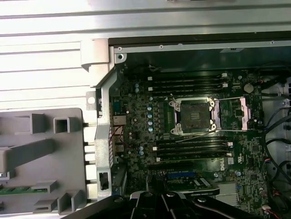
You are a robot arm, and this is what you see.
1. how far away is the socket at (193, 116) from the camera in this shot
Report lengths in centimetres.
36.3
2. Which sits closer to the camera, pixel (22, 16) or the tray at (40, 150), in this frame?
tray at (40, 150)
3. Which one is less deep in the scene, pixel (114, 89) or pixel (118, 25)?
pixel (114, 89)
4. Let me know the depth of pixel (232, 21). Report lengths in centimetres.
39.1
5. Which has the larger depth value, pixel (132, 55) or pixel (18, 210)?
pixel (18, 210)
